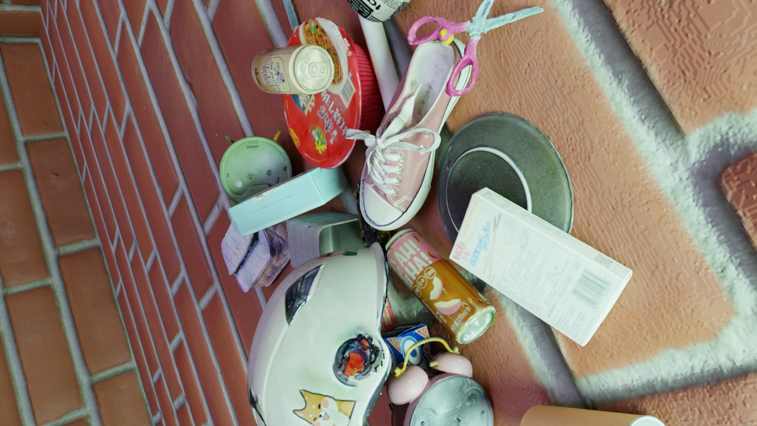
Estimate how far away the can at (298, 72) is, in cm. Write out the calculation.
Endpoints: (251, 69), (334, 69)
Real size ~ 10.5 cm
Size in the image = 334 - 251 = 83 px
Focal length ~ 540 px
Distance = focal length * real size / size in the image = 540 * 10.5 / 83 = 68.3 cm
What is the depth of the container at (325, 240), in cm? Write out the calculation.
Endpoints: (288, 245), (359, 223)
Real size ~ 10.9 cm
Size in the image = sqrt((359 - 288)**2 + (245 - 223)**2) = 74 px
Distance = focal length * real size / size in the image = 540 * 10.9 / 74 = 79.5 cm
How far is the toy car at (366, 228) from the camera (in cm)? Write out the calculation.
Endpoints: (356, 183), (388, 240)
Real size ~ 8.8 cm
Size in the image = sqrt((388 - 356)**2 + (240 - 183)**2) = 65 px
Distance = focal length * real size / size in the image = 540 * 8.8 / 65 = 73.1 cm
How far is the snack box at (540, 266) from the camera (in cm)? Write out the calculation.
Endpoints: (462, 221), (611, 310)
Real size ~ 16.6 cm
Size in the image = sqrt((611 - 462)**2 + (310 - 221)**2) = 174 px
Distance = focal length * real size / size in the image = 540 * 16.6 / 174 = 51.5 cm
